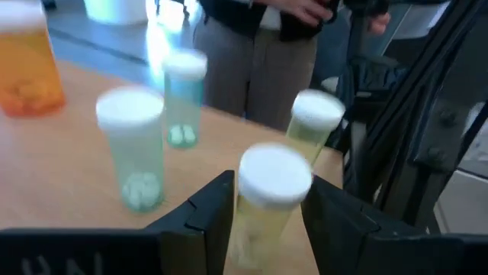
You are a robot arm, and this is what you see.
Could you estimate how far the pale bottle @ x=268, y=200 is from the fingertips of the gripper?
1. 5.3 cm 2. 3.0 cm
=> 2. 3.0 cm
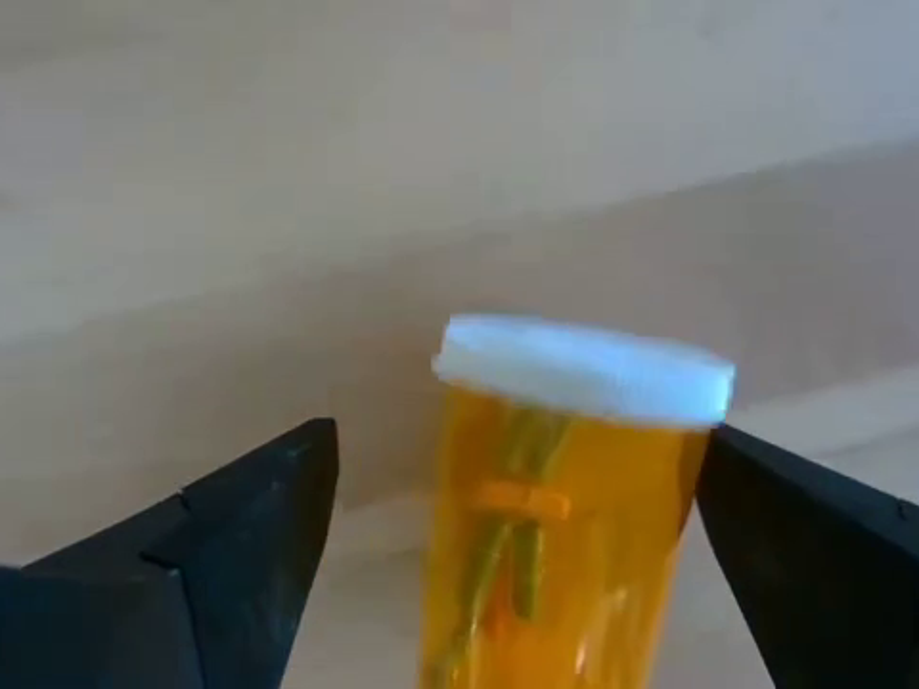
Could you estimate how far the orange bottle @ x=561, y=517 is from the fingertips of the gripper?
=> 1.3 cm
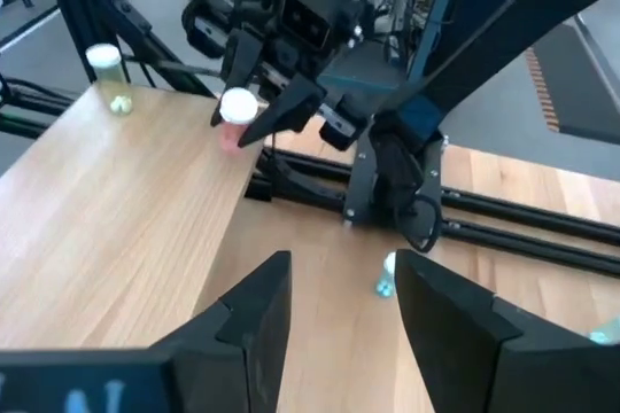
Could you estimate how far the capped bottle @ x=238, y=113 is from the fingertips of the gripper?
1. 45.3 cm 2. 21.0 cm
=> 2. 21.0 cm
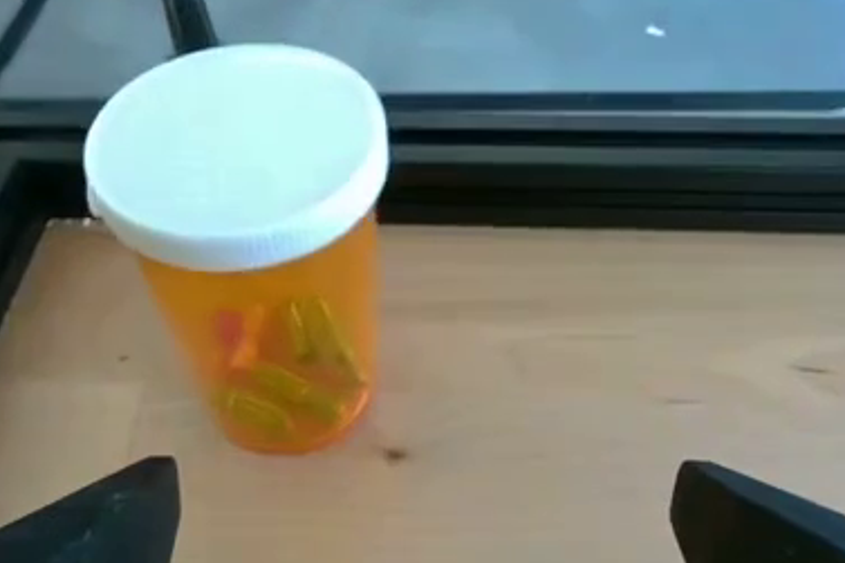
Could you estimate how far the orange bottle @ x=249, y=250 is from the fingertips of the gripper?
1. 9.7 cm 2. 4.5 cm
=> 2. 4.5 cm
